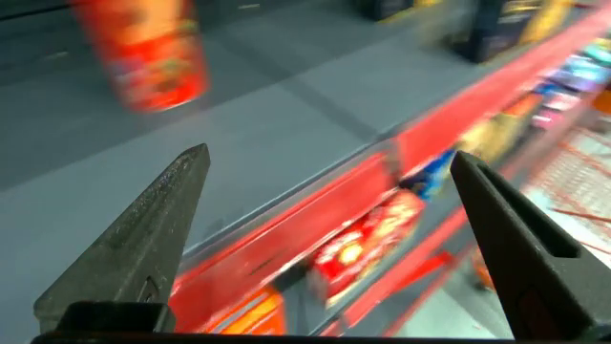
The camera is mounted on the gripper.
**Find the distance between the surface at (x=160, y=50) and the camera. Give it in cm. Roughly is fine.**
26 centimeters

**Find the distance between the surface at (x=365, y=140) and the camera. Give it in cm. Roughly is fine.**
26 centimeters

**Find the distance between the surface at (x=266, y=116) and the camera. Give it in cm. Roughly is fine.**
28 centimeters

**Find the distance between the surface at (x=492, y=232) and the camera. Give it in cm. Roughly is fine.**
10 centimeters

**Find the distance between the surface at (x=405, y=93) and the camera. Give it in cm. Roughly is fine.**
31 centimeters

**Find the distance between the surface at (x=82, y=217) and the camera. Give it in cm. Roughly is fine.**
21 centimeters

